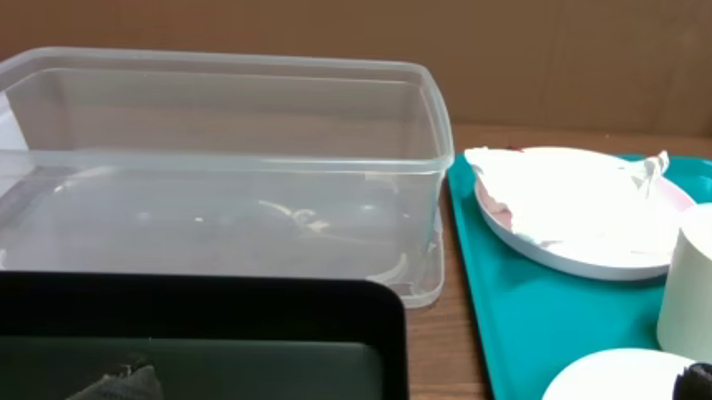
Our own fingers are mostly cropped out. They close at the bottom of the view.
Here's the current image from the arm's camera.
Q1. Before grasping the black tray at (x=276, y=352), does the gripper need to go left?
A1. yep

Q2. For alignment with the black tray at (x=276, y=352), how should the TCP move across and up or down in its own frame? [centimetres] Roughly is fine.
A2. 8 centimetres left; 14 centimetres down

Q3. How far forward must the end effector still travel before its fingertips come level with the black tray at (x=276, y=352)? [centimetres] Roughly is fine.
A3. about 16 centimetres

